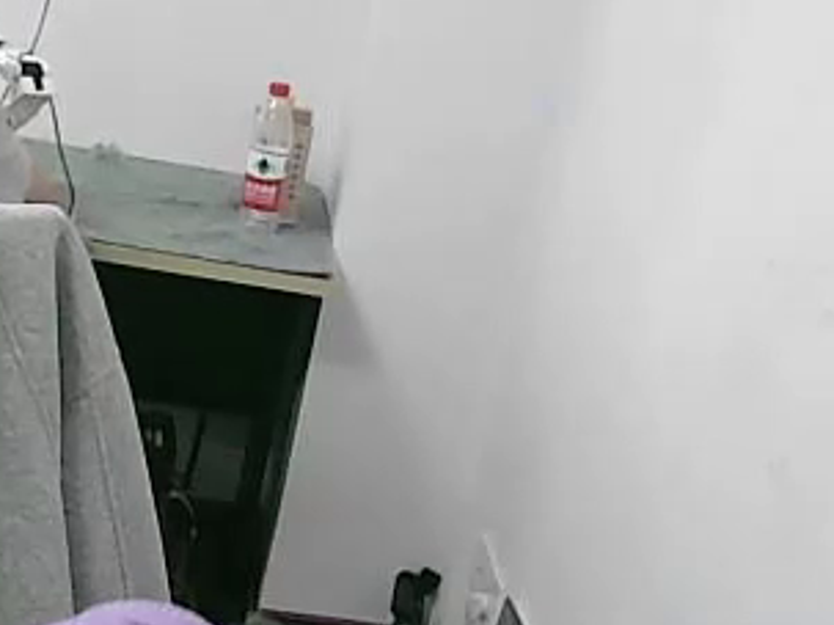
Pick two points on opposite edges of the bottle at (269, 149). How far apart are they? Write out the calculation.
Physical size: about 20.2 cm
Edges: (264, 221), (275, 84)
Apparent size = sqrt((275 - 264)^2 + (221 - 84)^2) = 137 px
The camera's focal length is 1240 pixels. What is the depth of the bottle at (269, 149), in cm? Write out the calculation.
Depth = focal length * physical size / apparent size = 1240 * 20.2 / 137 = 182.8 cm
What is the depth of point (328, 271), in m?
1.73
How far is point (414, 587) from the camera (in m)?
1.91
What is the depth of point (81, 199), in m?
1.81
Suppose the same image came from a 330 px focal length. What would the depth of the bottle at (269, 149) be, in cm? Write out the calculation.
Depth = focal length * physical size / apparent size = 330 * 20.2 / 137 = 48.7 cm
